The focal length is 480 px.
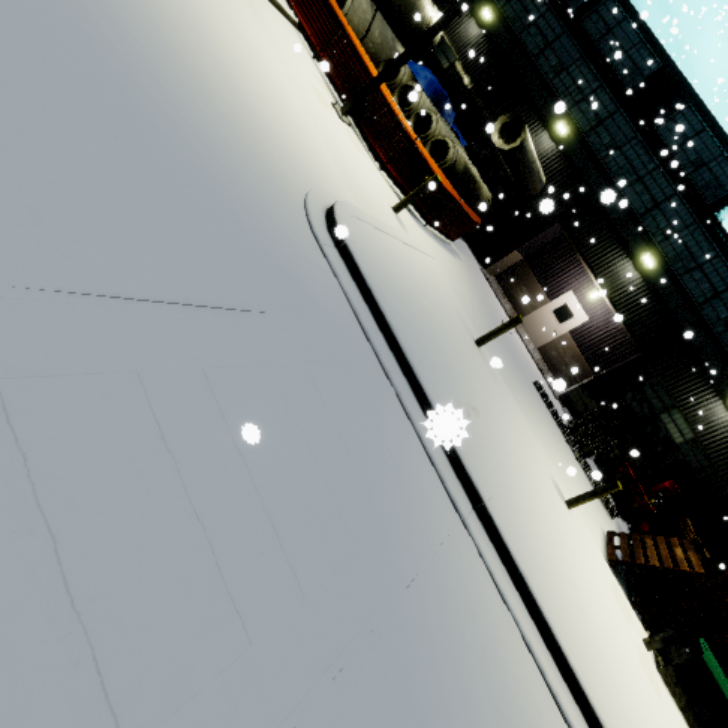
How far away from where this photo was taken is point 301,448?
4.27 meters

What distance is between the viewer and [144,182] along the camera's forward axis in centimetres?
442

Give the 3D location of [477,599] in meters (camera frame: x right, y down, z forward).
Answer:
(1.31, 2.71, 5.45)

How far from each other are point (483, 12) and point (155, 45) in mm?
18664

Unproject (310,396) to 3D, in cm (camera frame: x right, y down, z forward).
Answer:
(-52, 32, 482)

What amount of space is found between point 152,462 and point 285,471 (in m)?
1.18

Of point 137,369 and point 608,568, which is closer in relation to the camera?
point 137,369

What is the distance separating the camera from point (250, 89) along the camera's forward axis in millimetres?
8123

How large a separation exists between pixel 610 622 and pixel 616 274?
13377mm

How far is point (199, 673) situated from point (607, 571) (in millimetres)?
10203

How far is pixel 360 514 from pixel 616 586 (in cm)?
865

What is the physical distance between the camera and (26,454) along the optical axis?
97.5 inches

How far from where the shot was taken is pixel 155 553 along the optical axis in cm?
275

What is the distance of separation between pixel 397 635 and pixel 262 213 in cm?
490

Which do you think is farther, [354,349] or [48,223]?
[354,349]

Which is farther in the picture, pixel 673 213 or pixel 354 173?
pixel 673 213

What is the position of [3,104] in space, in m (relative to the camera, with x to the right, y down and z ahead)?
(-2.56, -1.85, 3.55)

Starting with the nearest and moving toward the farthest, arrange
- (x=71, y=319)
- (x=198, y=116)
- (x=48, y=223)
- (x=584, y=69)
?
(x=71, y=319) → (x=48, y=223) → (x=198, y=116) → (x=584, y=69)

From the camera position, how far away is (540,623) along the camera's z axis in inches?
242

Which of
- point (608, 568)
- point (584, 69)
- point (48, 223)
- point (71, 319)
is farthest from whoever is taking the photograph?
point (584, 69)

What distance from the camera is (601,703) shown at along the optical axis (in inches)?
239

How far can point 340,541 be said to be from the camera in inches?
159

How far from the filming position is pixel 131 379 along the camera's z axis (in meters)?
3.21
